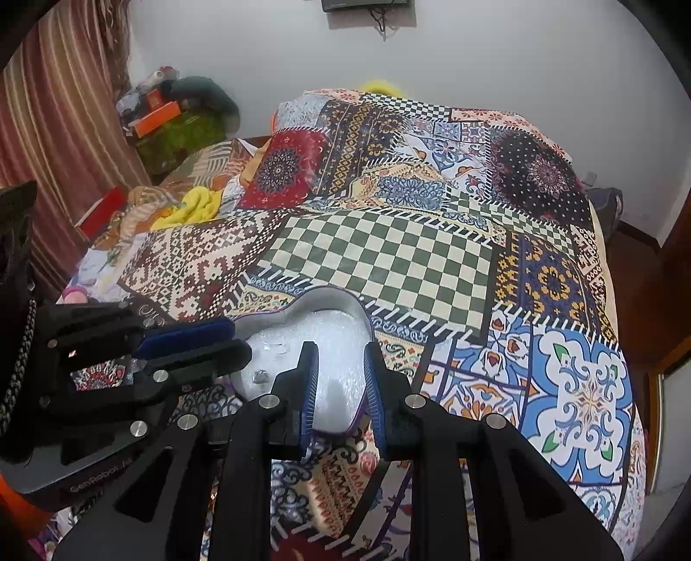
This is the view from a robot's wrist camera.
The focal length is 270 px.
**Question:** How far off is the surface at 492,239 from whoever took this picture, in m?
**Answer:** 0.230

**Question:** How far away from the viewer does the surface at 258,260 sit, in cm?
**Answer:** 24.9

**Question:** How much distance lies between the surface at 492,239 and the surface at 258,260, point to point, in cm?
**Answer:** 23.1

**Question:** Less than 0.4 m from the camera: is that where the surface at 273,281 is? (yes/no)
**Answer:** yes

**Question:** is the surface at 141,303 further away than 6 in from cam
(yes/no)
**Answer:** yes

